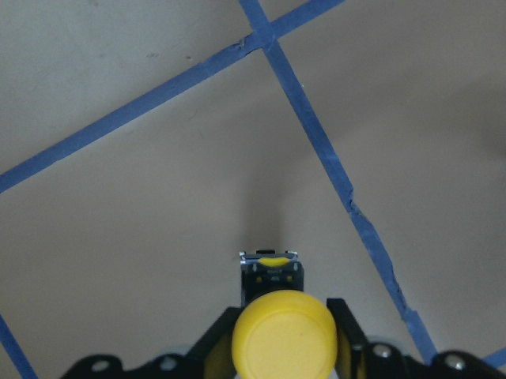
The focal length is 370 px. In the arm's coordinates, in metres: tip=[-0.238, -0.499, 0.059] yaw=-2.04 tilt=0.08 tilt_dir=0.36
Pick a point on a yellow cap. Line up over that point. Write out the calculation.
Yellow cap: at (285, 335)
Spot straight below the gripper: (282, 324)
Gap right in the image ≈ 0.001 m
Gap up in the image ≈ 0.009 m (measured in the arm's xy plane; from this camera angle, the point appears below the landing spot)
Image right, in the arm's axes = (cos(yaw), sin(yaw)) = (cos(-2.04), sin(-2.04)) = (-0.452, -0.892)
Image up, in the arm's axes = (-sin(yaw), cos(yaw)) = (0.892, -0.452)
Move = gap right × image right + gap up × image up = 0.001 × (-0.452, -0.892) + 0.009 × (0.892, -0.452) = (0.008, -0.005) m
Goal = tip + move = (-0.238, -0.499) + (0.008, -0.005) = (-0.230, -0.504) m
Length of the move = √(0.008² + (-0.005)²) = 0.009 m
Lined up before moving (within 0.02 m)? 0.009 < 0.02, so yes
